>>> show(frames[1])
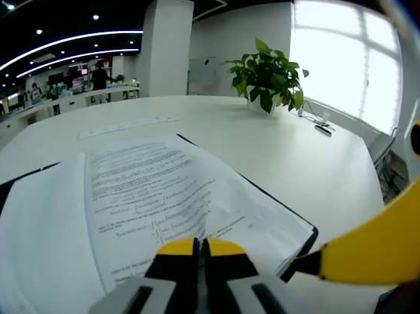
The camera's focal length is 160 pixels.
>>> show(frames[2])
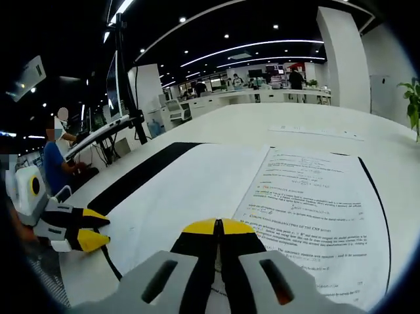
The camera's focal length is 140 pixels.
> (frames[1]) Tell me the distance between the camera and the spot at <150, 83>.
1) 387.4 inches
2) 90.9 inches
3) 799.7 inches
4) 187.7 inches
2
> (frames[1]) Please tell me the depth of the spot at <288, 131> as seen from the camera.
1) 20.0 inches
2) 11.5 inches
1
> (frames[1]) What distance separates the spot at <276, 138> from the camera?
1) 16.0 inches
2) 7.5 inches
1
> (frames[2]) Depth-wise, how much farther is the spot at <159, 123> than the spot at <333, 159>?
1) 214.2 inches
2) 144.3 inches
2
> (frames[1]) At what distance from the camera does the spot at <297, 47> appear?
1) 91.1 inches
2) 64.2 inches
2
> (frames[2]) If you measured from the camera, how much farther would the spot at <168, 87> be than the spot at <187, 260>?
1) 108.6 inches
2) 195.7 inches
2
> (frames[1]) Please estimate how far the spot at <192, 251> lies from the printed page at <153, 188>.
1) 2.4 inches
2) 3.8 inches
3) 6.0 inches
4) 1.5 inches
2
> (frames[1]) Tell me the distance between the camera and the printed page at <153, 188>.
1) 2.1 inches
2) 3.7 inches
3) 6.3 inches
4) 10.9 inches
3
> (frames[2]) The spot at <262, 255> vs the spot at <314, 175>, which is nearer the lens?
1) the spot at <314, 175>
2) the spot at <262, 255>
2
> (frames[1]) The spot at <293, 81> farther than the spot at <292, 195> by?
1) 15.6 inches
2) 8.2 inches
1
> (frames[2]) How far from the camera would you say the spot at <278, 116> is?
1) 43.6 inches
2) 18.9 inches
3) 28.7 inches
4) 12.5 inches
2
